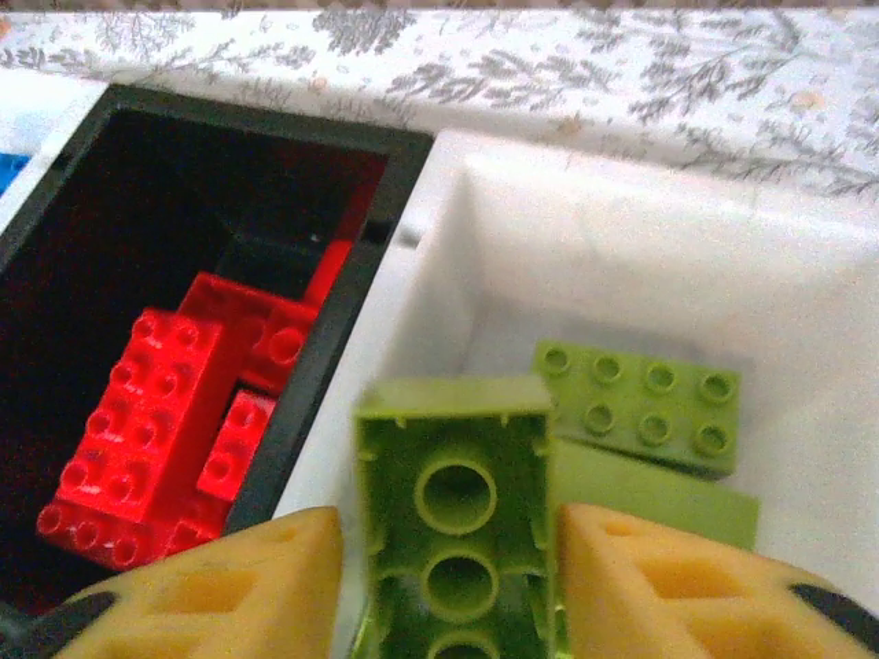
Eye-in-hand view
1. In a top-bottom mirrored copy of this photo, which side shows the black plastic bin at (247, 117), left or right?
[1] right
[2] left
2
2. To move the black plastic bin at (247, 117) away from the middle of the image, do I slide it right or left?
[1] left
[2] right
1
